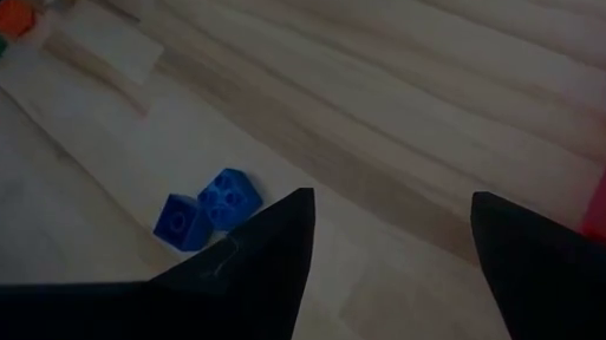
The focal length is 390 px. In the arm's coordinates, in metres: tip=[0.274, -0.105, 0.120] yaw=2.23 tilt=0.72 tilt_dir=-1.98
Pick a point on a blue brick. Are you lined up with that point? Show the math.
Blue brick: at (204, 207)
Going straight down, the gripper lands at: (464, 220)
Gap right in the picture ≈ -0.174 m
Gap up in the picture ≈ 0.010 m
Picture right, in the arm's axes = (cos(yaw), sin(yaw)) = (cos(2.23), sin(2.23)) = (-0.612, 0.790)
Picture up, in the arm's axes = (-sin(yaw), cos(yaw)) = (-0.790, -0.612)
Move = gap right * picture right + gap up * picture up = -0.174 * (-0.612, 0.790) + 0.010 * (-0.790, -0.612) = (0.099, -0.144) m
Target = tip + move = (0.274, -0.105) + (0.099, -0.144) = (0.373, -0.249) m
Distance to move = sqrt(0.099^2 + (-0.144)^2) = 0.175 m
Lined up (within 0.02 m)? 0.175 >= 0.02, so no
